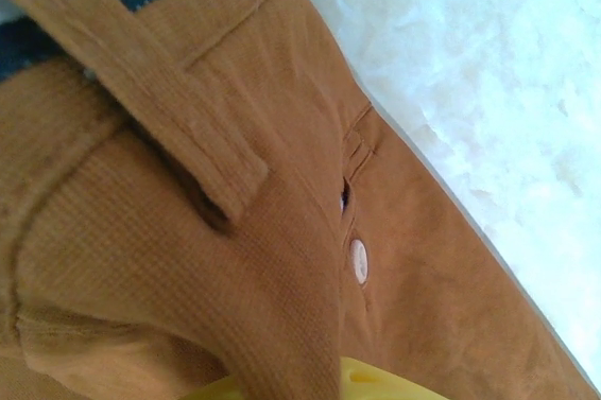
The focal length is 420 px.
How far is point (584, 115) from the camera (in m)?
0.25
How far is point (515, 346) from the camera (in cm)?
23.0
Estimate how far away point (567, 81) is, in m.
0.25
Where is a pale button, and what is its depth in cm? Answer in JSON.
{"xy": [358, 250], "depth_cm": 20.4}
